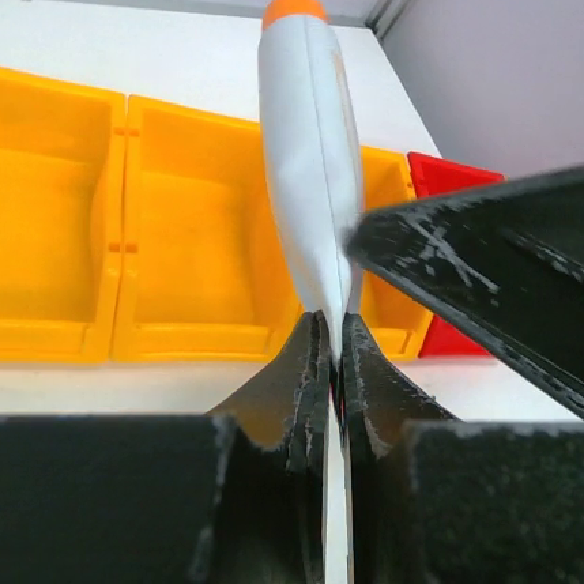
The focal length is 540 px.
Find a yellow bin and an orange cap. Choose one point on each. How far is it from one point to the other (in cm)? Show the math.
Yellow bin: pixel (14, 155), depth ≈ 39.0 cm
Orange cap: pixel (289, 4), depth ≈ 20.1 cm
Difference in the image plane ≈ 22.1 cm
Depth difference = 39.0 − 20.1 = 18.9 cm
Total distance = √(difference in the image plane² + depth difference²) = √(22.1² + 18.9²) = 29.1 cm
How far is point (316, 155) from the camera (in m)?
0.153
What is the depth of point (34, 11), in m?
0.463
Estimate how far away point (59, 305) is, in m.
0.359
